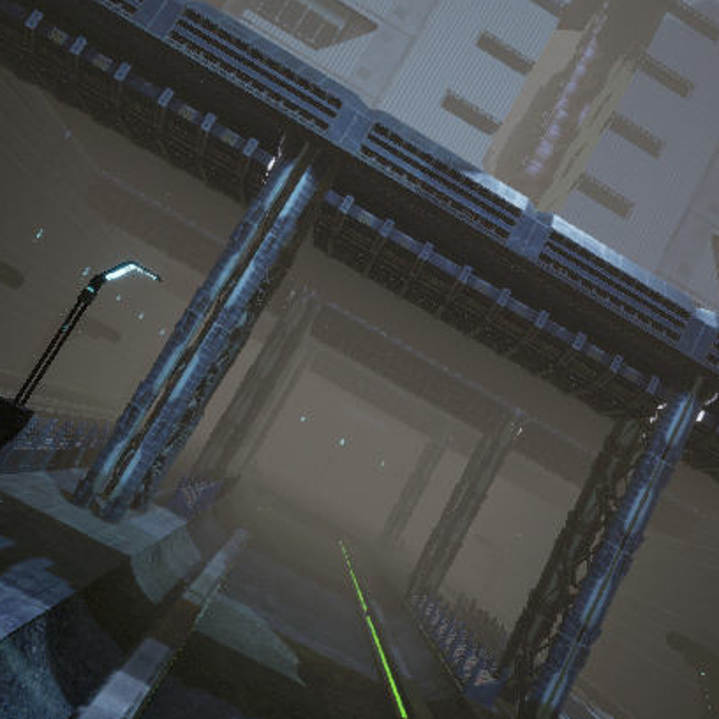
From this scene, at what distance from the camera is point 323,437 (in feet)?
243

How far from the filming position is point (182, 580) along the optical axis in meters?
16.6

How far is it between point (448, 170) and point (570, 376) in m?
7.29

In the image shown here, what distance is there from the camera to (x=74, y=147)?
95.6 feet

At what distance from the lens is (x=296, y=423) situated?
7414 centimetres

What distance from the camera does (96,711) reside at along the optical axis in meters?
7.63

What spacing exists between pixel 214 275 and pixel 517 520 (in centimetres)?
4854

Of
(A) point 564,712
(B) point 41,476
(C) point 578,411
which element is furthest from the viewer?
(C) point 578,411

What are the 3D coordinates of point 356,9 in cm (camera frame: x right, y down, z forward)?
(-7, -2672, 4620)

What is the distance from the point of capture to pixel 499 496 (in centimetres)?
6438

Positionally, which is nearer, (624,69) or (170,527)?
(170,527)

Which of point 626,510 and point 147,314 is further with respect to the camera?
point 147,314

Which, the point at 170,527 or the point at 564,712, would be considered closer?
the point at 170,527

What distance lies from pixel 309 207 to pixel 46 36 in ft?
27.4

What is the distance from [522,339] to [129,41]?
45.9ft

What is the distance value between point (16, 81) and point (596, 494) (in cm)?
2686

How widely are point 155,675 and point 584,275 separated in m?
14.7

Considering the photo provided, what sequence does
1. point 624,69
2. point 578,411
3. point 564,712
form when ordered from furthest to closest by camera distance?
point 624,69 → point 578,411 → point 564,712

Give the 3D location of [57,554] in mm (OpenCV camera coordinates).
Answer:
(-6043, 3958, 11292)

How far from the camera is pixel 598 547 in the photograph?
16.1m

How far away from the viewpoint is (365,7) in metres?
46.2

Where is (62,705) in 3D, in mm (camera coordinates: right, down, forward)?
(-4531, 5326, 8400)

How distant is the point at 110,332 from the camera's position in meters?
35.4
